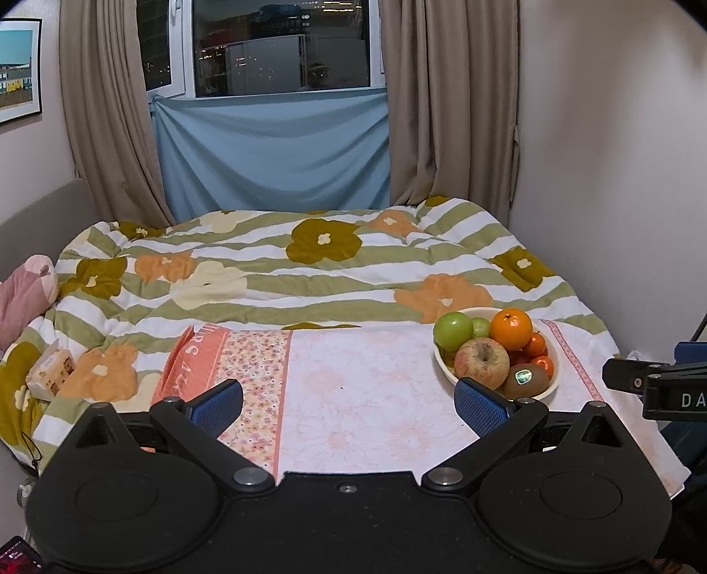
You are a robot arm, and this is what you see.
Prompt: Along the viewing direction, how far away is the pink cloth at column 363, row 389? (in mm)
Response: It's about 428 mm away.

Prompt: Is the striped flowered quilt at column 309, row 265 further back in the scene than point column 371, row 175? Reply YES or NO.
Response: NO.

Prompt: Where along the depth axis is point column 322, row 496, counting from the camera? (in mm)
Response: 56 mm.

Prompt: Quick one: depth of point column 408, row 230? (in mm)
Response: Looks like 1251 mm.

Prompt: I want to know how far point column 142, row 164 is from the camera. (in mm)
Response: Close to 1206 mm.

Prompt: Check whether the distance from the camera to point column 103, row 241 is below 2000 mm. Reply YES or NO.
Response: YES.

